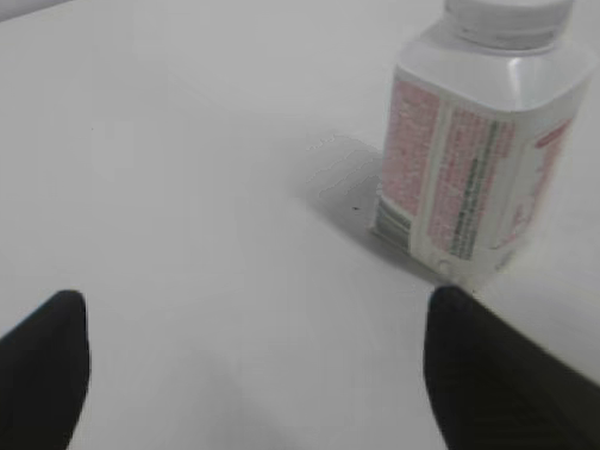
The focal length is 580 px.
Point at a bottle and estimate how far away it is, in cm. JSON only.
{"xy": [470, 173], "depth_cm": 20.2}
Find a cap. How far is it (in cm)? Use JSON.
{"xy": [512, 0], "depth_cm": 18.2}
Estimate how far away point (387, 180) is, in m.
0.23
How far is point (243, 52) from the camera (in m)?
0.40
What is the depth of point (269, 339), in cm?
20.8
